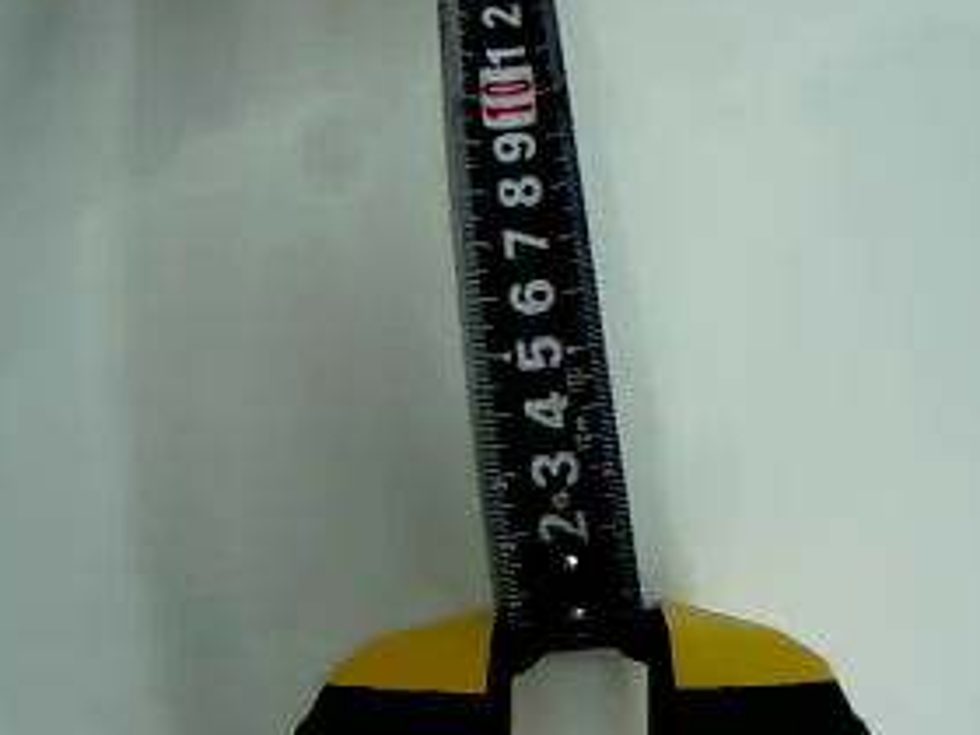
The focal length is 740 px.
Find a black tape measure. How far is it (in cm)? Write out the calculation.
Pixel: (551, 467)
Opposite edges: (461, 261), (586, 243)
Size in the image = √((586 - 461)² + (261 - 243)²) = 126 px
Actual size ≈ 2.1 cm
Distance = focal length · actual size / size in the image = 740 · 2.1 / 126 = 12.3 cm
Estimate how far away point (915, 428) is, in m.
0.127
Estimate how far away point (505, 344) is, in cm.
12.1
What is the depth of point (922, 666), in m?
0.115
